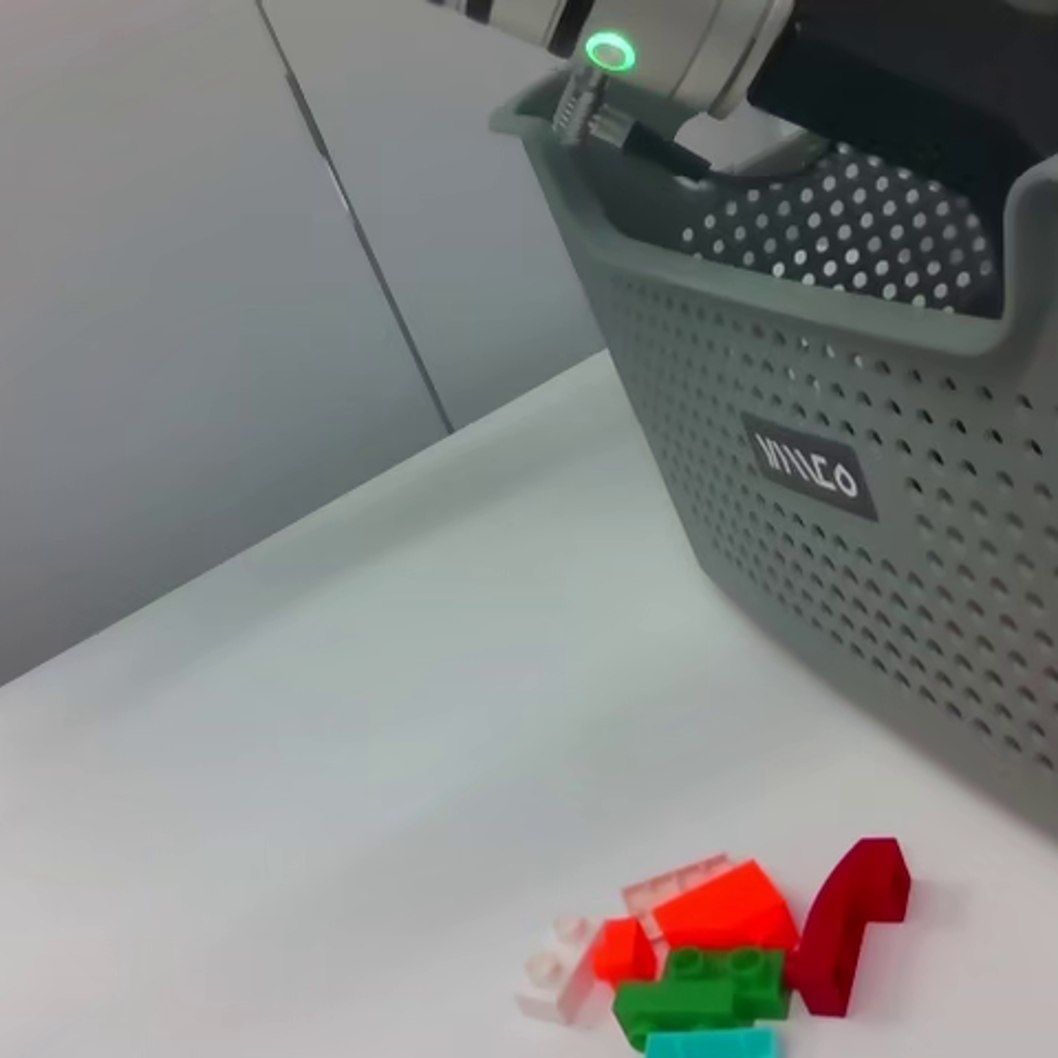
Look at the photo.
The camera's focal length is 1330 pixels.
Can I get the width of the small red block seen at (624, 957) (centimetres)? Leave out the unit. 1.6
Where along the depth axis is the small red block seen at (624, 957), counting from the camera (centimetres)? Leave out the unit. 35.8
